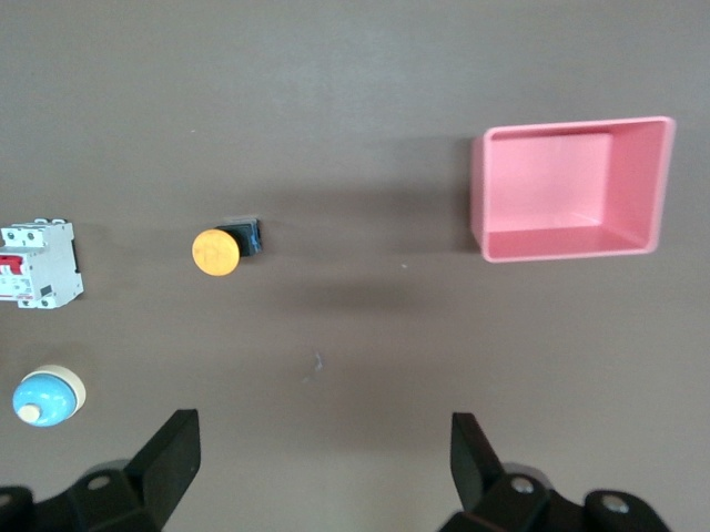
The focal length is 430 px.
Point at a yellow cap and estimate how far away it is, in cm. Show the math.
Position in the image: (215, 249)
Edges: (192, 252), (239, 252)
Span in the image = 239 - 192 = 47 px
Physical span ~ 3.8 cm
Distance = focal length * physical span / span in the image = 430 * 3.8 / 47 = 34.8 cm
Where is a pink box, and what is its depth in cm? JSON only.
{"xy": [572, 188], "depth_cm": 41.0}
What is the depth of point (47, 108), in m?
0.388
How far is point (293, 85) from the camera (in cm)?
38.5
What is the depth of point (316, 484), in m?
0.512
